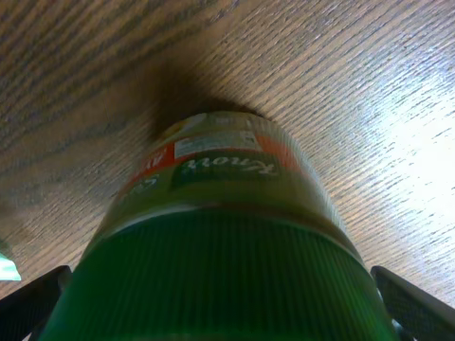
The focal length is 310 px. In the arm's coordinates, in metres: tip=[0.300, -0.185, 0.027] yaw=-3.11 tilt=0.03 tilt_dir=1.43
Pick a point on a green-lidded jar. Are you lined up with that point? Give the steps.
Green-lidded jar: pixel (221, 260)
Where the gripper would land: (222, 214)
Offset right in the picture ≈ 0.000 m
Offset up in the picture ≈ 0.042 m, ignoring height (the point only appears below the landing spot because of the viewpoint)
Picture right, in the arm's axes = (cos(yaw), sin(yaw)) = (cos(-3.11), sin(-3.11)) = (-1.000, -0.032)
Picture up, in the arm's axes = (-sin(yaw), cos(yaw)) = (0.032, -1.000)
Move = offset right × picture right + offset up × picture up = 0.000 × (-1.000, -0.032) + 0.042 × (0.032, -1.000) = (0.001, -0.042) m
Goal = tip + move = (0.300, -0.185) + (0.001, -0.042) = (0.301, -0.227) m
Distance to move = √(0.001² + (-0.042)²) = 0.042 m
Lined up (within 0.02 m)? 0.042 ≥ 0.02, so no
